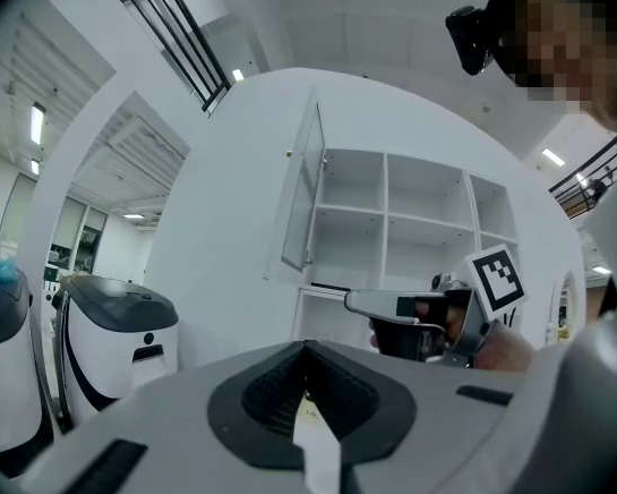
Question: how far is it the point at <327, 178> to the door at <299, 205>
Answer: Straight line: 58.4 cm.

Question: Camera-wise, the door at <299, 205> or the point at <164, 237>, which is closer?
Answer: Going with the door at <299, 205>.

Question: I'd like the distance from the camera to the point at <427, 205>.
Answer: It's about 83.0 cm away.

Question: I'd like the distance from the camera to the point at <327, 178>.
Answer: 94.2 cm from the camera.

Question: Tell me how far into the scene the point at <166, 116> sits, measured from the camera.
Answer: Roughly 98.7 cm.

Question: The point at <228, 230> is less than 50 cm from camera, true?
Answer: no

